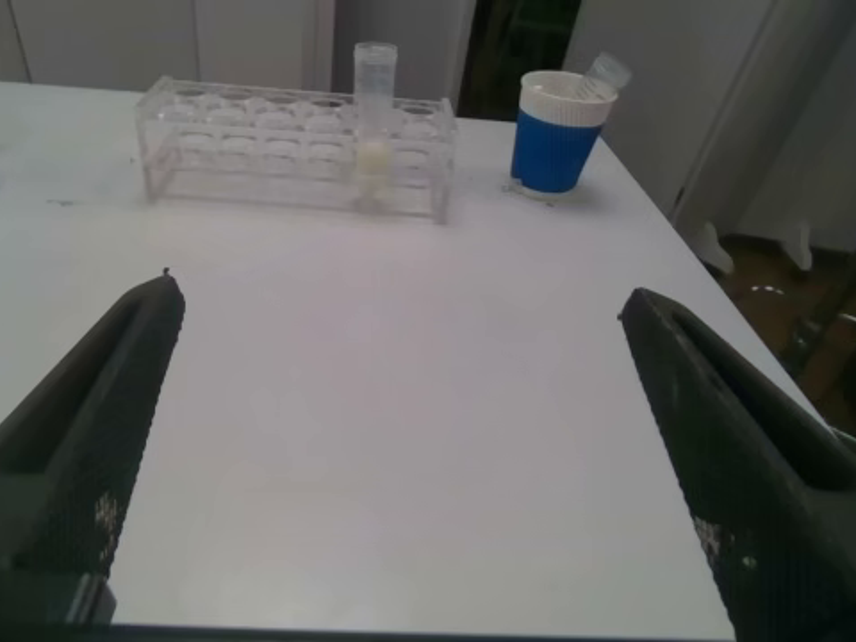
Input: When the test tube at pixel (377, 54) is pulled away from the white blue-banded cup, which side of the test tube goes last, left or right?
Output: right
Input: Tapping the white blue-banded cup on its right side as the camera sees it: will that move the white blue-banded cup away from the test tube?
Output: no
